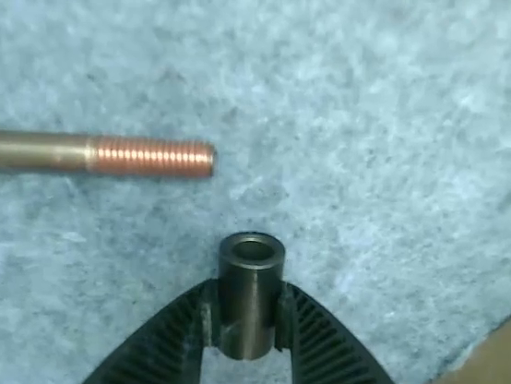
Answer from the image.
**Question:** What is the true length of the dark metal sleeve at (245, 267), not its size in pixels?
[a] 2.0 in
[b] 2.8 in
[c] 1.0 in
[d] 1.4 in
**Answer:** d

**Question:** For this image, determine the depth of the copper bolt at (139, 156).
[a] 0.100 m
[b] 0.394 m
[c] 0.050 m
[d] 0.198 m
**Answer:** a

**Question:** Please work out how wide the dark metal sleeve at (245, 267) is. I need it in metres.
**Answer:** 0.016 m

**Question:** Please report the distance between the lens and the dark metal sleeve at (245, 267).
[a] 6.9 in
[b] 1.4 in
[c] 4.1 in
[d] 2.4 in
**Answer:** c

